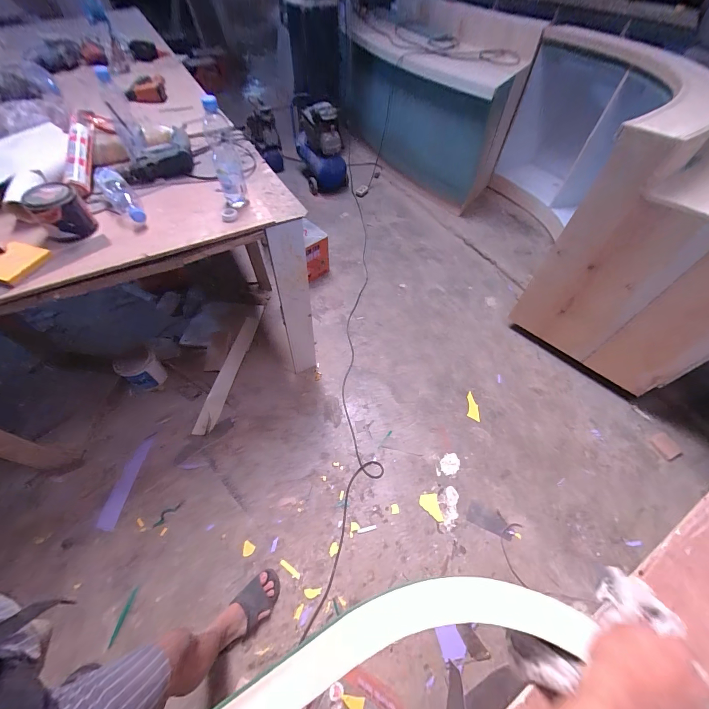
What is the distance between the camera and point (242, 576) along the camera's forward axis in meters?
1.089

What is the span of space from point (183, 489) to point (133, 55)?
217.7 cm

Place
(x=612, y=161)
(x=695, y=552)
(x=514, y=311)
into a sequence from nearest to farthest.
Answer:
(x=695, y=552) → (x=612, y=161) → (x=514, y=311)

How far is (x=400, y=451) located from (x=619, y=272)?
112.7 centimetres

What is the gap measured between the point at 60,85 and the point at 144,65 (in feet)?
1.592

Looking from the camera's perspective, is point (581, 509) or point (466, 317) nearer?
point (581, 509)

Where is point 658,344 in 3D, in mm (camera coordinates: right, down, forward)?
(1236, -41, 1251)

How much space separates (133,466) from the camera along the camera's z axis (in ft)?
4.340

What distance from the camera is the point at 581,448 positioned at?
1378 mm

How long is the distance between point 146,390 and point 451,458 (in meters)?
1.471

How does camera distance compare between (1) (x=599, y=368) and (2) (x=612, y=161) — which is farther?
(1) (x=599, y=368)

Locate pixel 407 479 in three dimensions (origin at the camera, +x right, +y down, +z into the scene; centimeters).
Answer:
(22.2, 52.5, 129.5)

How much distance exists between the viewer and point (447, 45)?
193.6cm

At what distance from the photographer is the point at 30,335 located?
146.5cm

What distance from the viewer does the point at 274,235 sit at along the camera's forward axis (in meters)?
0.872

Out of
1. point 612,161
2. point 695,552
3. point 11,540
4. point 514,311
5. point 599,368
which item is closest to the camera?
point 695,552

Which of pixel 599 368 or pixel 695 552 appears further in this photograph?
pixel 599 368

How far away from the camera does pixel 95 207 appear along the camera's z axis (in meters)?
0.853

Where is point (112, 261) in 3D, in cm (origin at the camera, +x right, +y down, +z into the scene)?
(-59.4, -22.9, 75.6)

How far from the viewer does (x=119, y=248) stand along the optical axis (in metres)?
0.770

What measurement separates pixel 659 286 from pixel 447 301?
36.44 inches

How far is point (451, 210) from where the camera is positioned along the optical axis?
243.3 cm

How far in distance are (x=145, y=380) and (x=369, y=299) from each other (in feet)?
4.169
